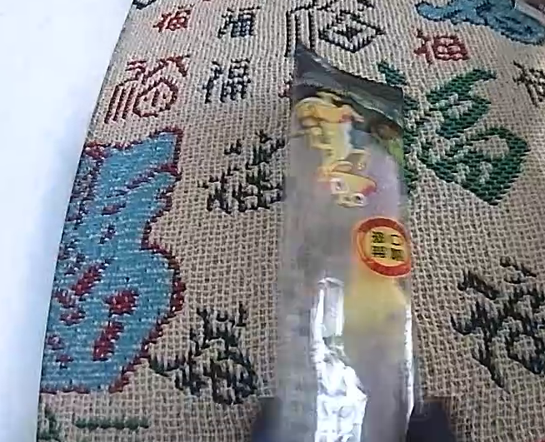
Question: How far is pixel 499,409 from where the picture was taken?
Answer: 11.6 centimetres

Question: At what distance from the camera does pixel 66,263 appear?
Answer: 16.2 centimetres

Question: camera to pixel 262,369 distance pls
Answer: 13.3 centimetres

Question: For pixel 281,91 and pixel 22,352, whose distance to the camera is larger?
Answer: pixel 281,91

Question: I'd like the distance from the camera to pixel 181,365.
Answer: 13.7 centimetres

